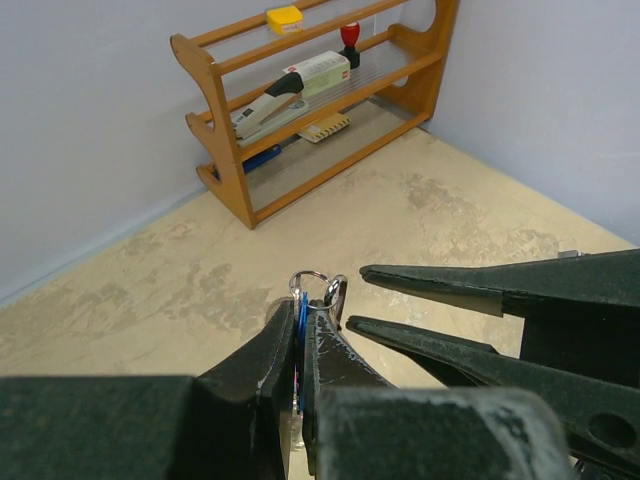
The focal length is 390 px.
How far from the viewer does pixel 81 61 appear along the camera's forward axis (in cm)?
53.9

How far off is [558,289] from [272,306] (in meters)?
0.504

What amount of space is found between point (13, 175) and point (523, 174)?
0.877 metres

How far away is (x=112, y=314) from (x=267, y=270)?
24.9 cm

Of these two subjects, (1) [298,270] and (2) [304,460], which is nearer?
(2) [304,460]

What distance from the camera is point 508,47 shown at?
66.5 centimetres

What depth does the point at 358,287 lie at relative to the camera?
60.6 cm

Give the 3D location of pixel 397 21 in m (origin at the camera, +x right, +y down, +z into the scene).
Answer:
(0.152, -0.464, 0.807)

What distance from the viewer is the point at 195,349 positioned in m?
0.558

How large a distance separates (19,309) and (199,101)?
1.488ft

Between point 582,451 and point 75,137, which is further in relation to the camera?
point 75,137

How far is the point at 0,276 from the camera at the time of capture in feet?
2.069

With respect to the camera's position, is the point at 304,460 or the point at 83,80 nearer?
the point at 304,460

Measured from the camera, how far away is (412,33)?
0.782m

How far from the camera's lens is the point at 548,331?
14.8 centimetres

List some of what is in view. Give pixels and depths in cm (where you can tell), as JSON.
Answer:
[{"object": "stapler", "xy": [265, 105], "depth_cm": 59.3}, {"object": "silver key", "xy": [339, 294]}, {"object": "thin silver keyring", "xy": [311, 285]}]

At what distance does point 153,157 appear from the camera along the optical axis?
0.693 m

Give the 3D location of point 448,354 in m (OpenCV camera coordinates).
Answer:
(0.039, 0.035, 0.122)
